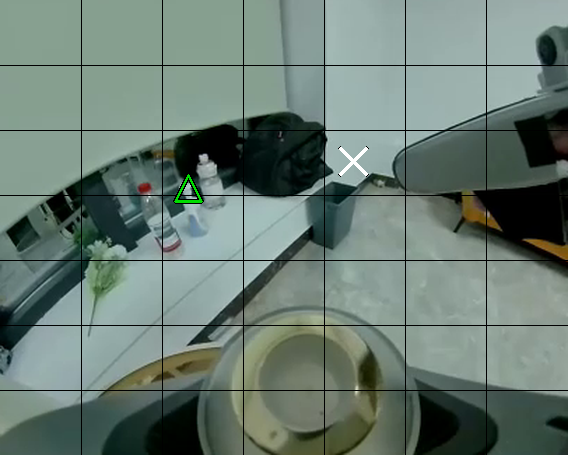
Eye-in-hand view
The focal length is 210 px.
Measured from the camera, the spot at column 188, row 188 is 0.616 m away.
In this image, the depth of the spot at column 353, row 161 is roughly 1.426 m.
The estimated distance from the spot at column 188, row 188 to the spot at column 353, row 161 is 1.157 m.
